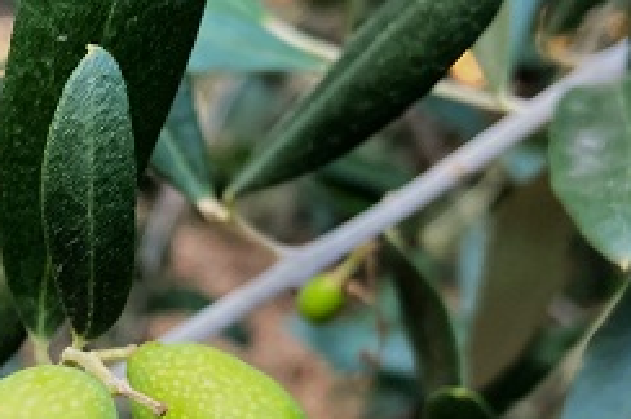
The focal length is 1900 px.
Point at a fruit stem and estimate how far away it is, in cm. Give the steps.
Pixel: (109, 376)
Edge pixels: (71, 345), (164, 412)
Size in pixels = √((164 − 71)² + (412 − 345)²) = 115 px
Actual size ≈ 1.2 cm
Distance = focal length × actual size ÷ size in pixels = 1900 × 1.2 ÷ 115 = 19.8 cm
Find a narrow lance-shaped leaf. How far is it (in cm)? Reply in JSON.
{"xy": [112, 6], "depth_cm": 20.1}
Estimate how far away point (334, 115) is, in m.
0.25
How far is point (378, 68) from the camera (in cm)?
23.8
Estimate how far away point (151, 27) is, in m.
0.20
